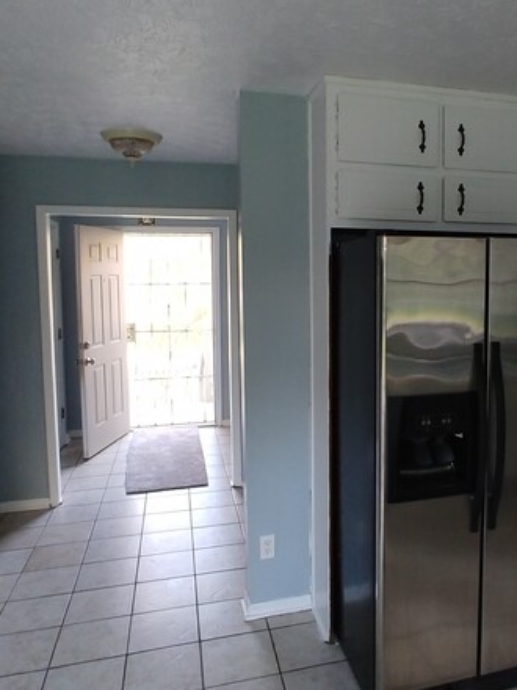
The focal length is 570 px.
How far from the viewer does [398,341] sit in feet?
6.13

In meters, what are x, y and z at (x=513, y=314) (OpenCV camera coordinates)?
(0.91, -0.11, 1.91)

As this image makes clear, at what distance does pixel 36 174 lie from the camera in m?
3.99

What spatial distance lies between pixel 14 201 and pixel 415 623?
3.52 meters

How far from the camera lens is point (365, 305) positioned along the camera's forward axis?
1.97m

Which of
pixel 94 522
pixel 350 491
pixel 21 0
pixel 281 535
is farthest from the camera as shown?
pixel 94 522

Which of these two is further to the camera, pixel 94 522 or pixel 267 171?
pixel 94 522

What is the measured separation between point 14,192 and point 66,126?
998 millimetres

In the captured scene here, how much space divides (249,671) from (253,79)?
245cm

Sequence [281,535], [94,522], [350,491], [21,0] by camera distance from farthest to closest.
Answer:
[94,522]
[281,535]
[350,491]
[21,0]

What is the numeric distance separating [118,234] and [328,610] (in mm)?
4294

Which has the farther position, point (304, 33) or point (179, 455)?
point (179, 455)

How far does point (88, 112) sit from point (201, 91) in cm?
69

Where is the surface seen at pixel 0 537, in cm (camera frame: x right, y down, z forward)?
(-158, 120, 390)

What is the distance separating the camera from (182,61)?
2.17 meters

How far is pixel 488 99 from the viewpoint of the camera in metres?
2.33

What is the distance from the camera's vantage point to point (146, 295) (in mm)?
7008

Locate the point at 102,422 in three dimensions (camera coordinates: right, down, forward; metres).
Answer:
(-1.41, 0.72, 5.63)

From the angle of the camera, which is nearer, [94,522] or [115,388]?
[94,522]

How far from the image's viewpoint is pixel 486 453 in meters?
1.95

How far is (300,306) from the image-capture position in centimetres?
264

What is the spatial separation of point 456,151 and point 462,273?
0.79 meters

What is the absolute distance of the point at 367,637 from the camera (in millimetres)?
2142
